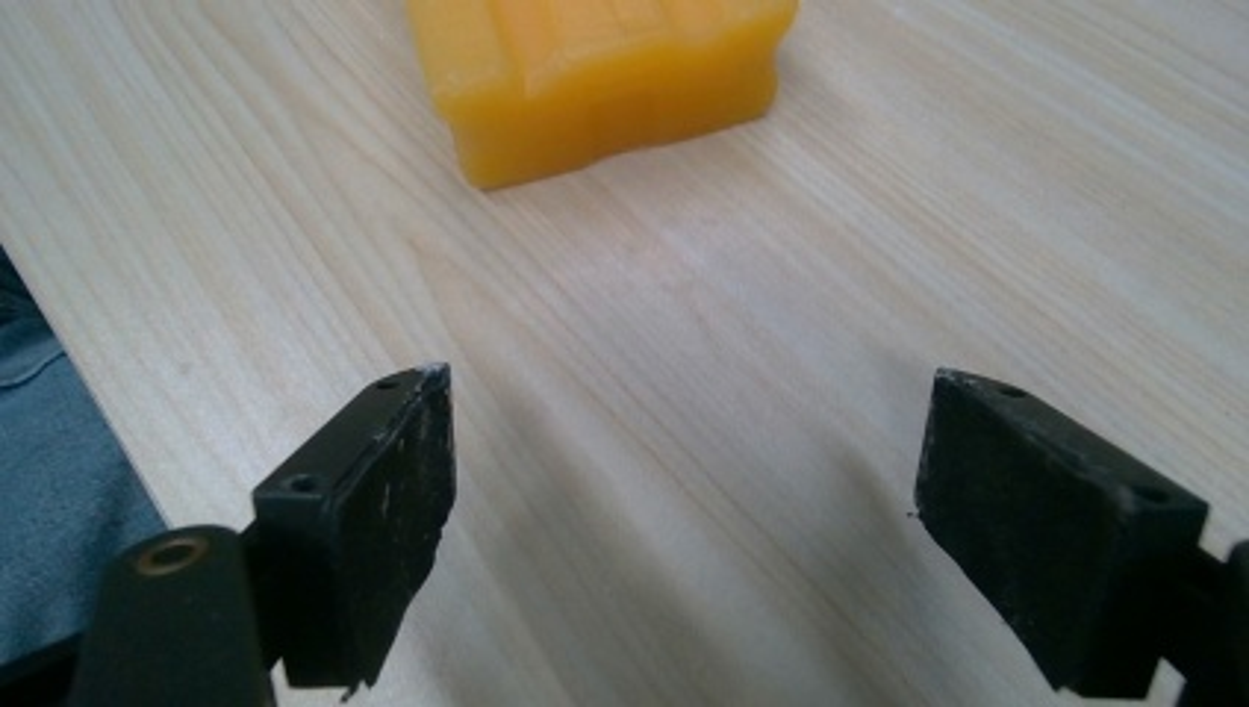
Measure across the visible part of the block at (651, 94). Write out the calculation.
Physical size ≈ 7.1 cm
Edge pixels: (431, 94), (773, 94)
Size in the image = 773 − 431 = 342 px
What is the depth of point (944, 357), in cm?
12.2
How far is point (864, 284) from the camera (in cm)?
12.8
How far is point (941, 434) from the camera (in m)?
0.09
